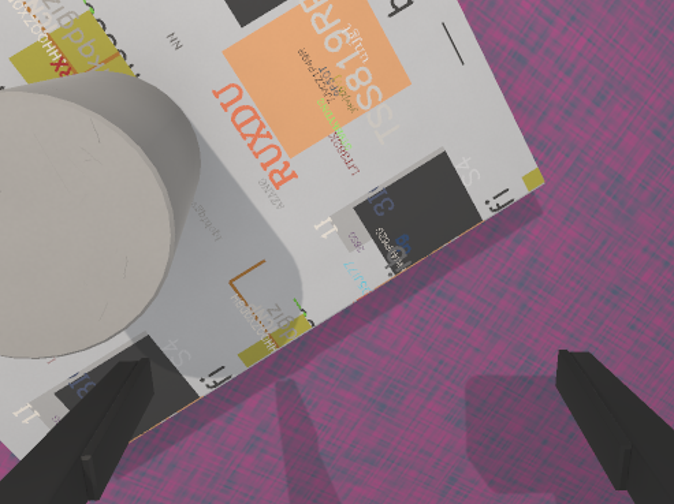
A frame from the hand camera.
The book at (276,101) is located 3 inches from the end effector's fingertips.
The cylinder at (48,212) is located 3 inches from the end effector's fingertips.
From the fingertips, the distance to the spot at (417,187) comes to 3 inches.
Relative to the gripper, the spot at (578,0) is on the right.
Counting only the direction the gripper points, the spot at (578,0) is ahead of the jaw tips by 4 inches.
